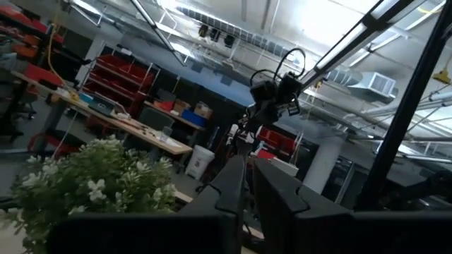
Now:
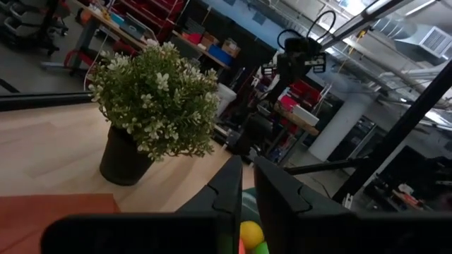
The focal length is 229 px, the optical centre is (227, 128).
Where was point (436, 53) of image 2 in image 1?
[384, 93]
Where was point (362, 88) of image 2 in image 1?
[332, 130]
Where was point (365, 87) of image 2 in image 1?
[334, 129]
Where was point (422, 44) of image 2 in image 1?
[371, 87]
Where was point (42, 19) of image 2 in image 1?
[7, 107]
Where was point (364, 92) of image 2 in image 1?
[334, 134]
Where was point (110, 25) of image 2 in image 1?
[78, 104]
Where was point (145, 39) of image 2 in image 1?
[116, 114]
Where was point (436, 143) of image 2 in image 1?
[412, 171]
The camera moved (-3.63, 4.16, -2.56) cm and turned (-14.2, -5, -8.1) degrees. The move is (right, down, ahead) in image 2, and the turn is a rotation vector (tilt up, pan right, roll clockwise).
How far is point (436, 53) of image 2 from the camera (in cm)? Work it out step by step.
Same point in image 1: (384, 93)
Lens distortion: small
Without the rotation = (384, 93) rotated by (14.2, 5, 8.1) degrees = (435, 55)
Shift in y = 55 - 53 = 2 px, too small to triangulate
Depth by eye: about 300.4 cm
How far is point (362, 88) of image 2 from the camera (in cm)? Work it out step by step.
Same point in image 1: (332, 130)
Lens distortion: small
Without the rotation = (332, 130) rotated by (14.2, 5, 8.1) degrees = (363, 89)
Shift in x = 363 - 362 = 1 px, too small to triangulate
Depth by eye: about 452.3 cm
